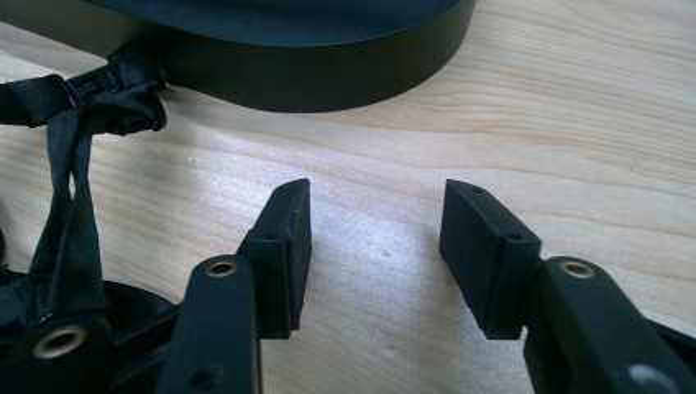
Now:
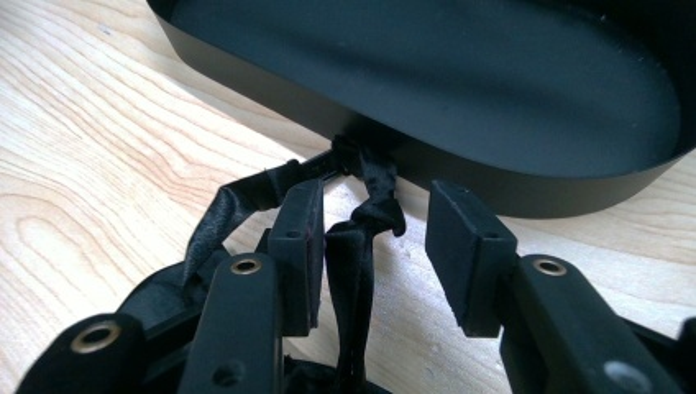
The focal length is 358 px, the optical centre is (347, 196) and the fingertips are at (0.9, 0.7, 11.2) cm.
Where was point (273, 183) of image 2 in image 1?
[24, 97]
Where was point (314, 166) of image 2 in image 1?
[86, 83]
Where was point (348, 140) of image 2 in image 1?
[129, 53]
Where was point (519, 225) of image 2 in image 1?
[312, 119]
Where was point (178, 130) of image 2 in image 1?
out of view
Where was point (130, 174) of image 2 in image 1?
out of view
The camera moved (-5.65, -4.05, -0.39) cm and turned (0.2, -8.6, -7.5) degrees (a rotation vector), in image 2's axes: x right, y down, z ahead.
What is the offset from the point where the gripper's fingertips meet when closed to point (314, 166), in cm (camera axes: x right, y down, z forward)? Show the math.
In image 1: (86, 83)
Lens distortion: small
With the camera's turn undone = (86, 83) rotated by (-0.2, 8.6, 7.5) degrees = (176, 67)
Shift in x = 176 - 314 = -138 px
Pixels from centre = 176 - 347 = -171 px
Depth = (focal length × move right - pixels from centre × move ahead) / shift = (358 × (-5.65) - (-171) × (-0.39)) / (-138) = (-2022.7 - 66.69) / (-138) = -2089.39 / (-138) = 15.1 cm
Right of the camera = (x - centre x) × depth / focal length = (314 - 347) × 15.1 / 358 = -1.4 cm
Down from the camera = (y - centre y) × depth / focal length = (166 - 196) × 15.1 / 358 = -1.3 cm
Offset = (right, down, depth) - fingertips = (-1.4, -1.3, 15.1) - (0.9, 0.7, 11.2) = (-2.3, -2.0, 3.9) cm
Would the fingertips close on that exact spot? no
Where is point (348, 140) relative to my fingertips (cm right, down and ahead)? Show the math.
In image 1: (129, 53)
Lens distortion: small
With the camera's turn undone = (129, 53) rotated by (-0.2, 8.6, 7.5) degrees = (215, 43)
Shift in x = 215 - 348 = -133 px
Pixels from centre = 215 - 347 = -132 px
Depth = (focal length × move right - pixels from centre × move ahead) / shift = (358 × (-5.65) - (-132) × (-0.39)) / (-133) = (-2022.7 - 51.48) / (-133) = -2074.18 / (-133) = 15.6 cm
Right of the camera = (x - centre x) × depth / focal length = (348 - 347) × 15.6 / 358 = 0.0 cm
Down from the camera = (y - centre y) × depth / focal length = (140 - 196) × 15.6 / 358 = -2.4 cm
Offset = (right, down, depth) - fingertips = (0.0, -2.4, 15.6) - (0.9, 0.7, 11.2) = (-0.9, -3.1, 4.4) cm
Would the fingertips close on that exact spot? no
